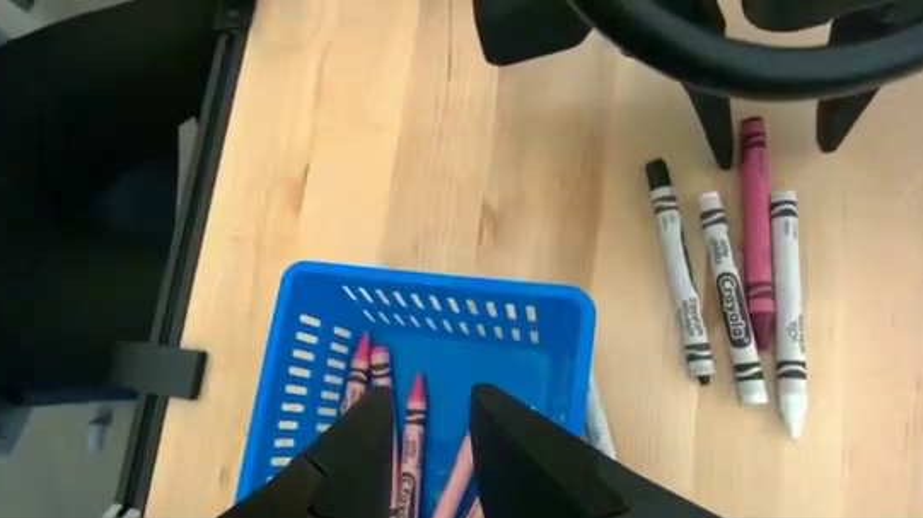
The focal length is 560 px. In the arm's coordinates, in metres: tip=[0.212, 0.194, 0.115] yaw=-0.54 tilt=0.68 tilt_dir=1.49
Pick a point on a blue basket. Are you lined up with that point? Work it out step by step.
Blue basket: pixel (475, 331)
Where the gripper would land if lowered vertically: (516, 424)
Gap right in the picture ≈ -0.014 m
Gap up in the picture ≈ 0.037 m
Picture right, in the arm's axes = (cos(yaw), sin(yaw)) = (cos(-0.54), sin(-0.54)) = (0.858, -0.514)
Picture up, in the arm's axes = (-sin(yaw), cos(yaw)) = (0.514, 0.858)
Move = gap right × picture right + gap up × picture up = -0.014 × (0.858, -0.514) + 0.037 × (0.514, 0.858) = (0.007, 0.039) m
New position = tip + move = (0.212, 0.194) + (0.007, 0.039) = (0.219, 0.233) m
Length of the move = √(0.007² + 0.039²) = 0.040 m
Lined up (within 0.02 m)? 0.040 ≥ 0.02, so no
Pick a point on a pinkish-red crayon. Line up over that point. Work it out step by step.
Pinkish-red crayon: pixel (754, 137)
Where the gripper would land if lowered vertically: (516, 424)
Gap right in the picture ≈ 0.097 m
Gap up in the picture ≈ 0.110 m
Picture right, in the arm's axes = (cos(yaw), sin(yaw)) = (cos(-0.54), sin(-0.54)) = (0.858, -0.514)
Picture up, in the arm's axes = (-sin(yaw), cos(yaw)) = (0.514, 0.858)
Move = gap right × picture right + gap up × picture up = 0.097 × (0.858, -0.514) + 0.110 × (0.514, 0.858) = (0.140, 0.045) m
New position = tip + move = (0.212, 0.194) + (0.140, 0.045) = (0.352, 0.239) m
Length of the move = √(0.140² + 0.045²) = 0.147 m
Lined up before the move (within 0.02 m)? 0.147 ≥ 0.02, so no
